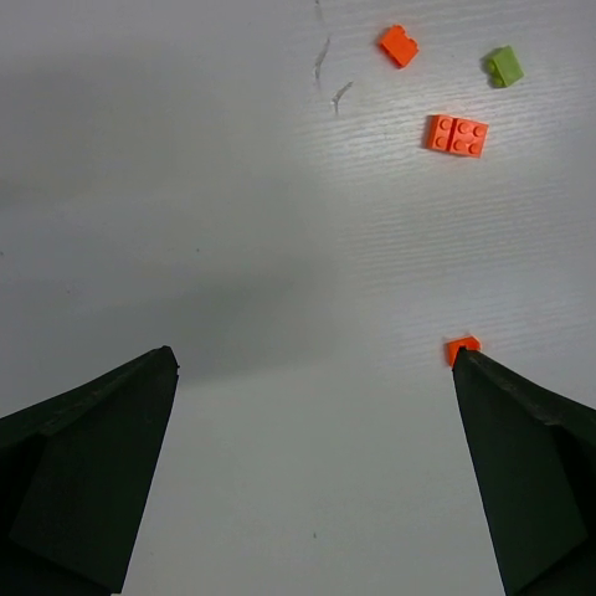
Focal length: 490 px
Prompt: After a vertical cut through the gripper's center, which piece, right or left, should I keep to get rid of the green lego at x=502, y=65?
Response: left

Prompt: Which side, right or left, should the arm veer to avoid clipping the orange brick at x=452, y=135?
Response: left

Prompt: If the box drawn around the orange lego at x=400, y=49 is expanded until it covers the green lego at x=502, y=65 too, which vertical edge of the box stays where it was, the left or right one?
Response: left

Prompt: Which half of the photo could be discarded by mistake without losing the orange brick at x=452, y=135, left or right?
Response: left

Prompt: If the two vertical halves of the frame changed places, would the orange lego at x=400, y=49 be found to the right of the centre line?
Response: no

